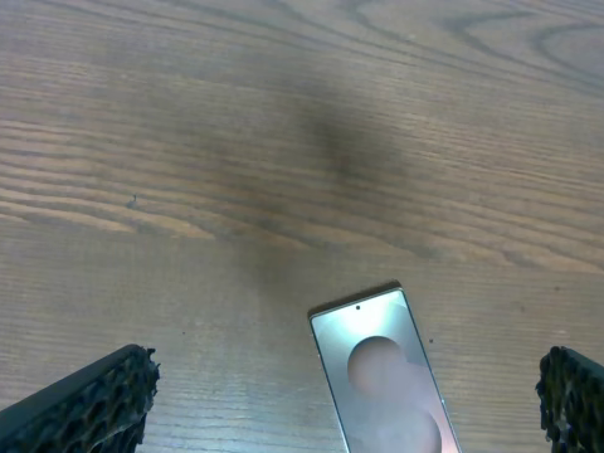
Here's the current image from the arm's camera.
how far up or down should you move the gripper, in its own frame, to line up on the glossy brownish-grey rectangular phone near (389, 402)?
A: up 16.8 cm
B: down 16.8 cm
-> B: down 16.8 cm
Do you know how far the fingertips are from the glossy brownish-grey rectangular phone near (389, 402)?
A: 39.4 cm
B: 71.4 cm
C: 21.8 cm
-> C: 21.8 cm
